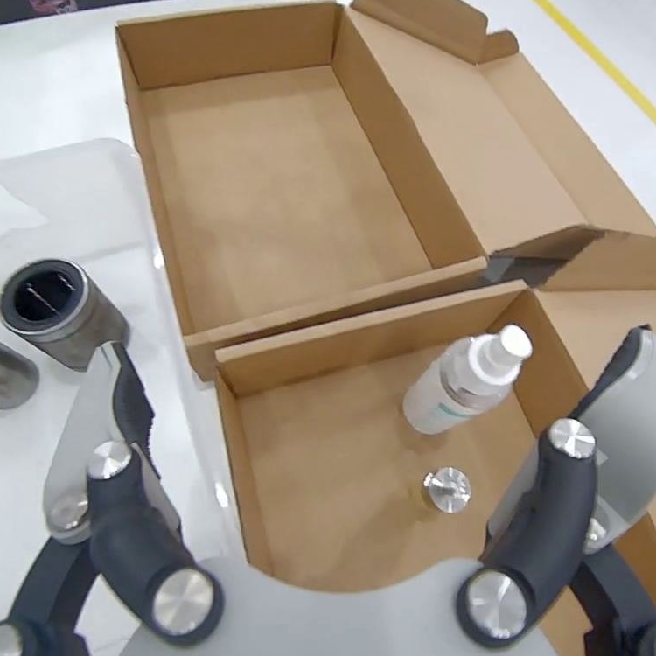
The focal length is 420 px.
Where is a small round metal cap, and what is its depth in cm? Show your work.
Pixel: (447, 485)
Endpoints: (421, 491), (471, 491)
Span in the image = 471 − 421 = 50 px
Actual span ≈ 3.1 cm
Depth = focal length × actual span / span in the image = 420 × 3.1 / 50 = 26.0 cm
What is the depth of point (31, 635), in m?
0.064
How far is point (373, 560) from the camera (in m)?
0.264
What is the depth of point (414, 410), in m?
0.281
